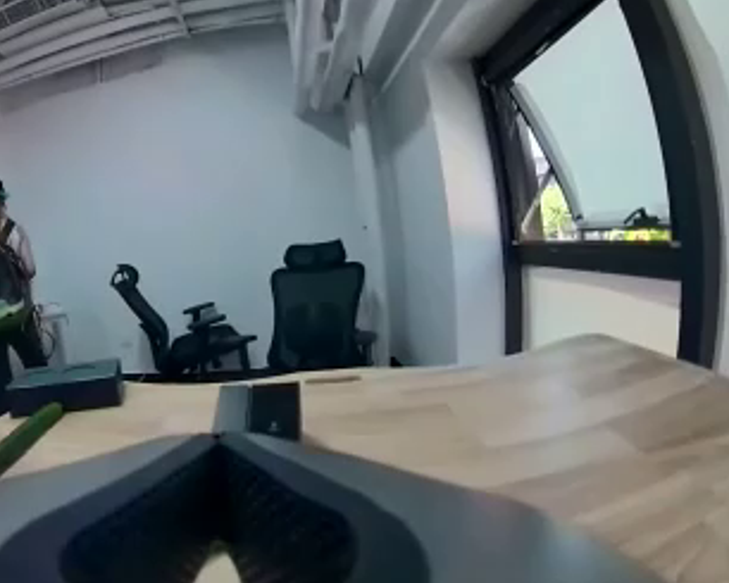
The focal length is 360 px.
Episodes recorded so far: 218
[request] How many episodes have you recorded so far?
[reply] 218 episodes
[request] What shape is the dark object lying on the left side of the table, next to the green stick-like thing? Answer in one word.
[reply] Rectangular
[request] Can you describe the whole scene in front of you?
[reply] I'm looking across a light wooden table in a room with pale walls, with a dark box and a green stick-like object on the left. Two black office chairs stand near the back wall, and a person is partly visible at the left edge. On the right there is a dark-framed window that is tilted open.
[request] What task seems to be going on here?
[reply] Possibly handling objects on a table
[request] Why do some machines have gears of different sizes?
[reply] Gears of different sizes let a machine trade speed for turning force, or the other way round.
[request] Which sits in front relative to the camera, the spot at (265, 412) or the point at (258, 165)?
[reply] The spot at (265, 412).
